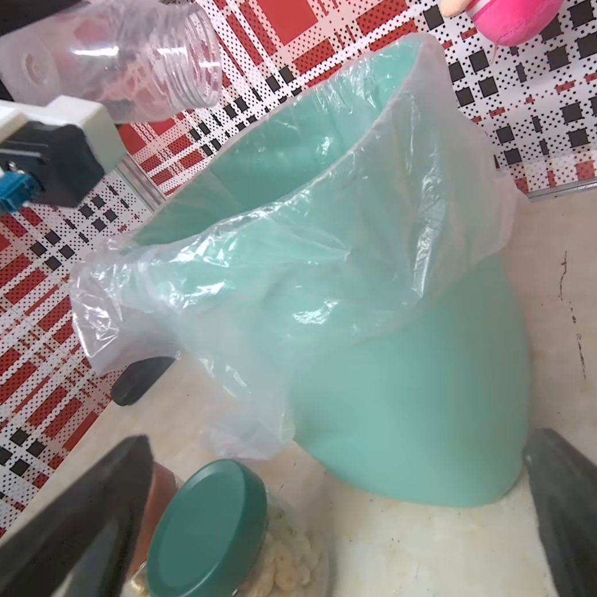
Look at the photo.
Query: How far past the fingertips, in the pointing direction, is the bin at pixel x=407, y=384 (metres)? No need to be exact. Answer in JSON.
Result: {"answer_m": 0.09}
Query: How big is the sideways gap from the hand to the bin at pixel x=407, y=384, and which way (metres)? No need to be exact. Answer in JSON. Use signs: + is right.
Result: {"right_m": 0.04}
